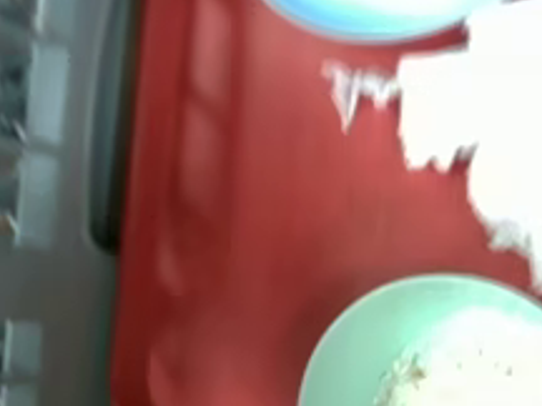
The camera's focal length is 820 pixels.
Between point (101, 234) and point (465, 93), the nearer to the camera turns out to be point (465, 93).
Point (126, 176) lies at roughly 43.2 centimeters from the camera.
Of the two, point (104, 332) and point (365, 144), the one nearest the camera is point (365, 144).
